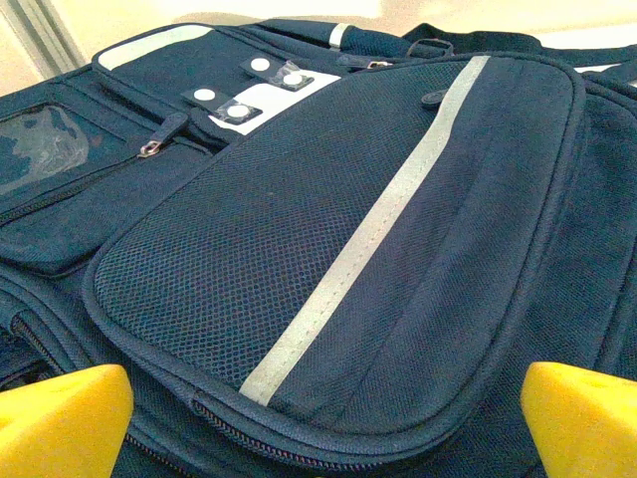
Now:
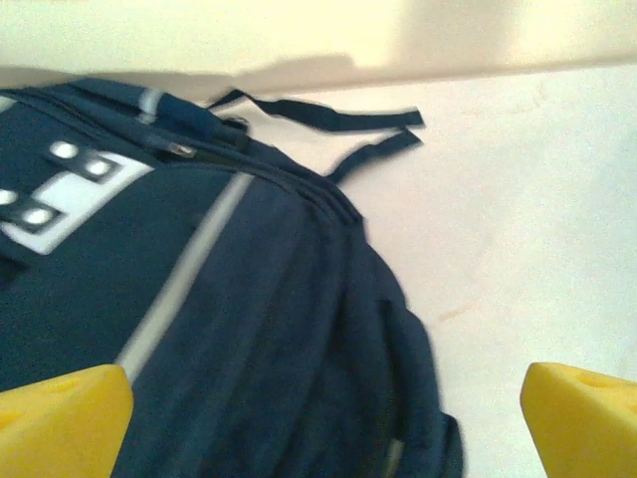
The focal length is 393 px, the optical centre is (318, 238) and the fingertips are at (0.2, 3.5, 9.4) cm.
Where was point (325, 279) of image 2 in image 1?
[622, 142]
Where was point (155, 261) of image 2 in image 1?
[383, 135]
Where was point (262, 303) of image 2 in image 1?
[554, 151]
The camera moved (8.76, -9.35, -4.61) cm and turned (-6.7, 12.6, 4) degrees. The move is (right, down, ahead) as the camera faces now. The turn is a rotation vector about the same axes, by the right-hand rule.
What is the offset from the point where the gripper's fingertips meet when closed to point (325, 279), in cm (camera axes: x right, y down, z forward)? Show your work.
In image 1: (622, 142)
Lens distortion: small
With the camera's turn undone = (622, 142) rotated by (6.7, -12.6, -4) degrees = (502, 91)
Parallax in y = 91 - 279 = -188 px
Pixels from centre = 91 - 238 = -147 px
Depth = (focal length * move down - pixels from centre * move ahead) / parallax = (393 * (-9.35) - (-147) * (-4.61)) / (-188) = (-3674.55 - 677.67) / (-188) = -4352.22 / (-188) = 23.2 cm
Right of the camera = (x - centre x) * depth / focal length = (325 - 318) * 23.2 / 393 = 0.4 cm
Down from the camera = (y - centre y) * depth / focal length = (279 - 238) * 23.2 / 393 = 2.4 cm
From the fingertips = (right, down, depth) - fingertips = (0.4, 2.4, 23.2) - (0.2, 3.5, 9.4) = (0.2, -1.1, 13.8) cm
Between the fingers? no
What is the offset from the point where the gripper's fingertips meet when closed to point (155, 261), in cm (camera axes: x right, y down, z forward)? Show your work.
In image 1: (383, 135)
Lens distortion: small
With the camera's turn undone = (383, 135) rotated by (6.7, -12.6, -4) degrees = (288, 84)
Parallax in y = 84 - 261 = -177 px
Pixels from centre = 84 - 238 = -154 px
Depth = (focal length * move down - pixels from centre * move ahead) / parallax = (393 * (-9.35) - (-154) * (-4.61)) / (-177) = (-3674.55 - 709.94) / (-177) = -4384.49 / (-177) = 24.8 cm
Right of the camera = (x - centre x) * depth / focal length = (155 - 318) * 24.8 / 393 = -10.3 cm
Down from the camera = (y - centre y) * depth / focal length = (261 - 238) * 24.8 / 393 = 1.5 cm
From the fingertips = (right, down, depth) - fingertips = (-10.3, 1.5, 24.8) - (0.2, 3.5, 9.4) = (-10.5, -2.0, 15.4) cm
Between the fingers? no
